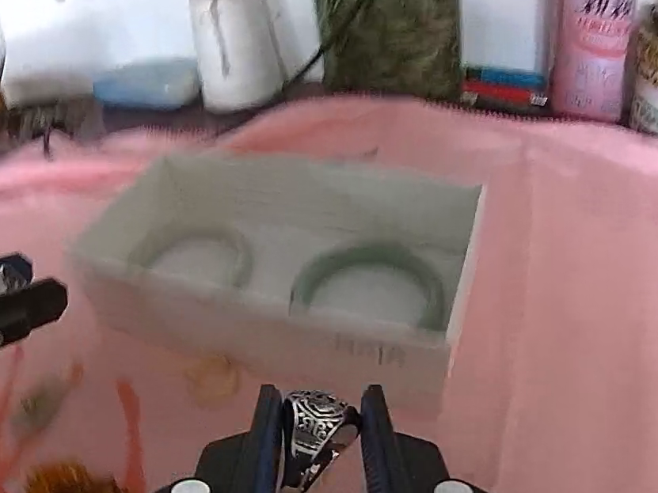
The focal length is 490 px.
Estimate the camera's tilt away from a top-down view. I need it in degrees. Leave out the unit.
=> 48
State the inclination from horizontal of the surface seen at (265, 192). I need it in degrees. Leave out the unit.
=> 85
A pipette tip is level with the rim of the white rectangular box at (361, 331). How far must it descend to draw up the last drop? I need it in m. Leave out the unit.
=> 0.044
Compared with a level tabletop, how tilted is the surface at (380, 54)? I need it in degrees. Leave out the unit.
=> 88
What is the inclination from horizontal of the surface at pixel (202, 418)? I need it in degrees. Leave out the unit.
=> 0
